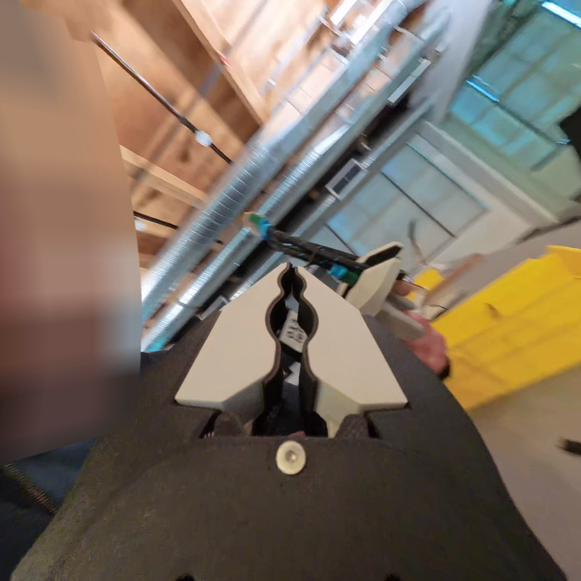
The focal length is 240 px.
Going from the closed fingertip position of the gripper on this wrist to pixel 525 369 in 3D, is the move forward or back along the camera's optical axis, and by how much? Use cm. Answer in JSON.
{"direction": "forward", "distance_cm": 20.1}

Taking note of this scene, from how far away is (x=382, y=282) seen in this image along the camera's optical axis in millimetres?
150

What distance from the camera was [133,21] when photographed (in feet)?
5.730

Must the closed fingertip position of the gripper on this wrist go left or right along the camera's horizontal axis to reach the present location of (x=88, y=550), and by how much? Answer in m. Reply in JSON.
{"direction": "left", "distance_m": 0.032}

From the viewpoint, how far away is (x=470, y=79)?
14.706 ft

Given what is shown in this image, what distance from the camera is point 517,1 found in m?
3.389

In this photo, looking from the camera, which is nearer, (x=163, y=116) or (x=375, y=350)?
(x=375, y=350)

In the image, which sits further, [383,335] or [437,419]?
[383,335]

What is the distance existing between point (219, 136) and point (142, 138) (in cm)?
87.5

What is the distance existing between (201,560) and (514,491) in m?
0.364

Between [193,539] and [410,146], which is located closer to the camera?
[193,539]

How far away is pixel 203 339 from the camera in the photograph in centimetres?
8.2

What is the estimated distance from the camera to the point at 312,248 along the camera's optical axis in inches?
6.68

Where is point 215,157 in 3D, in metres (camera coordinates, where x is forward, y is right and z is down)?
(3.092, -0.958, -1.691)

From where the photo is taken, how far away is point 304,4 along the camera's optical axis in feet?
7.793

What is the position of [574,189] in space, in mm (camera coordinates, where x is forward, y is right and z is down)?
(3851, 4492, -1594)

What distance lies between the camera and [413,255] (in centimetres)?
490.8

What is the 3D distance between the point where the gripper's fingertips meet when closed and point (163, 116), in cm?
301.1

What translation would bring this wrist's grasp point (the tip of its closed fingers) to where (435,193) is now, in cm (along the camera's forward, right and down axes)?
(460.6, 282.6, -188.4)

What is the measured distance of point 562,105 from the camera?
13.262ft

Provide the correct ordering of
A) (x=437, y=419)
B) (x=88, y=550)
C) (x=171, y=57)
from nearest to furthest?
(x=88, y=550), (x=437, y=419), (x=171, y=57)

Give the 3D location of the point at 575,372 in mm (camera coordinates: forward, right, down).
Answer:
(320, 373, 108)

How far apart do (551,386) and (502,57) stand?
6767 mm

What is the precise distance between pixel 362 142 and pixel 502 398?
198.34 inches

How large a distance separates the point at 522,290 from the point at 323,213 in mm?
4599

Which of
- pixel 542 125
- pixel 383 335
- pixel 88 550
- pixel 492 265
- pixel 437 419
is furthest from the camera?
pixel 542 125

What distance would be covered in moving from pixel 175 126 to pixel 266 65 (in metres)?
1.181
